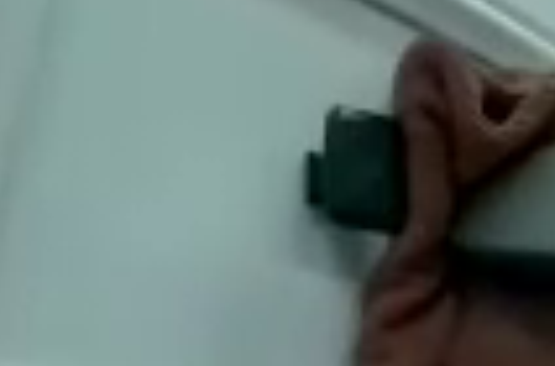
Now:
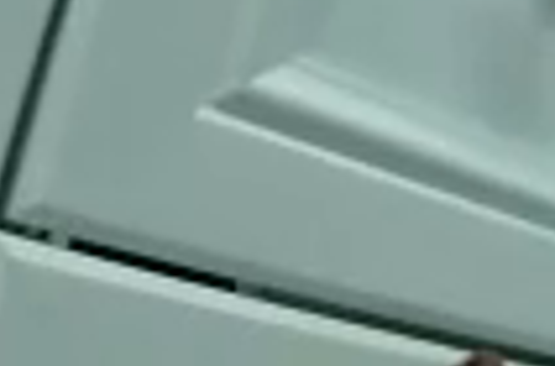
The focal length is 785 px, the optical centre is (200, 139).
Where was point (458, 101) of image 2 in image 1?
out of view
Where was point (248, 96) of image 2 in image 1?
out of view
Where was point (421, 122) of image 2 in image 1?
out of view
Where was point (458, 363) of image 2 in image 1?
out of view
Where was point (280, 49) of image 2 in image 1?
out of view
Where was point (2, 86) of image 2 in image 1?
out of view
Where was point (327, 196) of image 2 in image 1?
out of view
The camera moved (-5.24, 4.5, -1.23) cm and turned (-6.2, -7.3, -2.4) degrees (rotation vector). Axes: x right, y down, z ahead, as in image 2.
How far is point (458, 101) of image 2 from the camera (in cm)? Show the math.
Match in image 1: out of view, so can't triangulate
Depth by eye ≈ 19.3 cm
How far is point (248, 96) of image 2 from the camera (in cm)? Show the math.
Match in image 1: out of view, so can't triangulate
Depth by eye ≈ 16.3 cm
